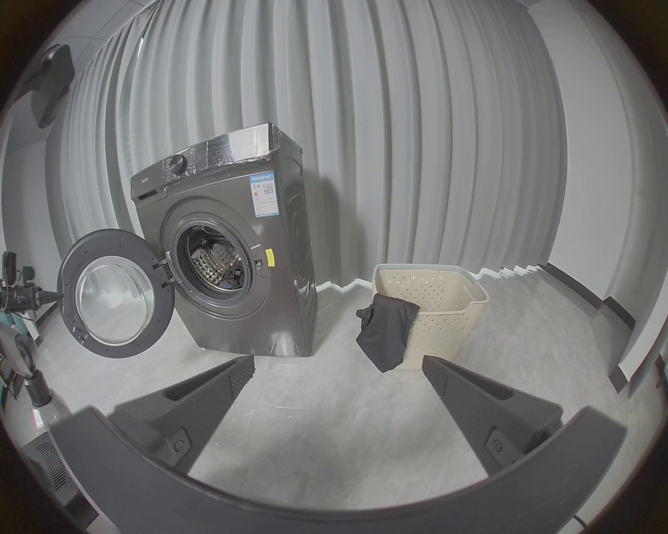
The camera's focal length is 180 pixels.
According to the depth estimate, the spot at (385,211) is 102.4 cm from the camera.
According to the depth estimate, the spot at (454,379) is 7.0 cm from the camera.
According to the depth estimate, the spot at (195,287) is 59.6 cm from the camera.
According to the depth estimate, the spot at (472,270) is 122.3 cm from the camera.
